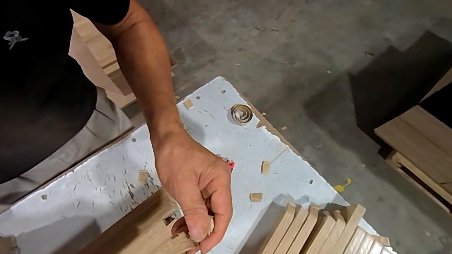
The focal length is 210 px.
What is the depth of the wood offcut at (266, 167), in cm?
45.7
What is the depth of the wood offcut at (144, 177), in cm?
44.6
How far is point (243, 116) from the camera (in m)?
0.495
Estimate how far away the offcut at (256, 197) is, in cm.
42.9
